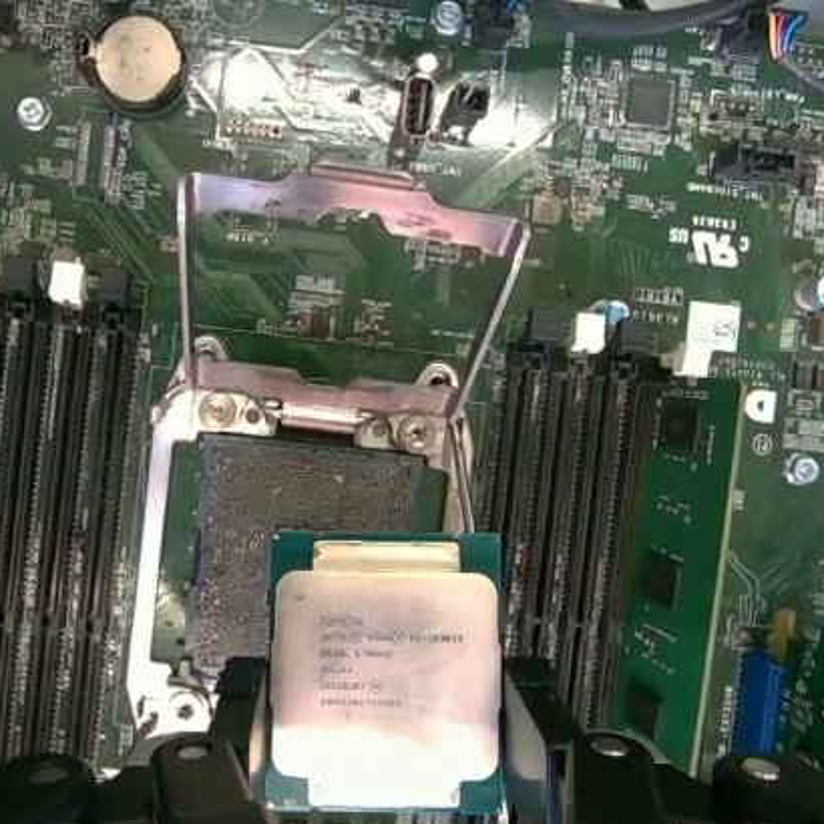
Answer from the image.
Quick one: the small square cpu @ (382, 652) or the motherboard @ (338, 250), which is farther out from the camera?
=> The motherboard is farther.
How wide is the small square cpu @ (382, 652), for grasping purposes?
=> About 4.3 cm.
